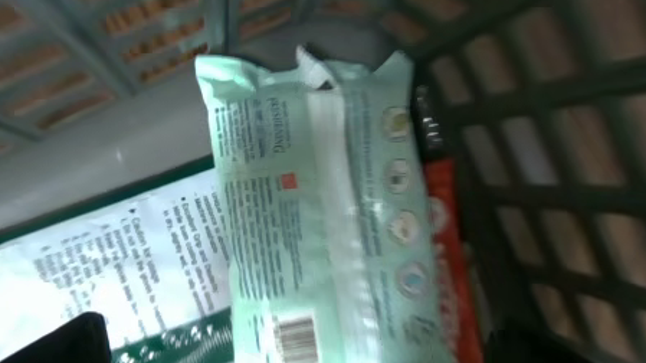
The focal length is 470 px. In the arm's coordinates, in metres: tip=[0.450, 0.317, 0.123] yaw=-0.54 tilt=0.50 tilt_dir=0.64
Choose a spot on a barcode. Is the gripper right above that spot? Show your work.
Barcode: at (295, 332)
Where the gripper would land: (250, 273)
Error right in the image ~ 0.015 m
Error up in the image ~ -0.019 m
Image right, in the arm's axes = (cos(yaw), sin(yaw)) = (cos(-0.54), sin(-0.54)) = (0.858, -0.514)
Image up, in the arm's axes = (-sin(yaw), cos(yaw)) = (0.514, 0.858)
Move = error right * image right + error up * image up = 0.015 * (0.858, -0.514) + (-0.019) * (0.514, 0.858) = (0.003, -0.024) m
New position = tip + move = (0.450, 0.317) + (0.003, -0.024) = (0.453, 0.293) m
Length of the move = sqrt(0.003**2 + (-0.024)**2) = 0.024 m
Lined up (within 0.02 m)? 0.024 >= 0.02, so no
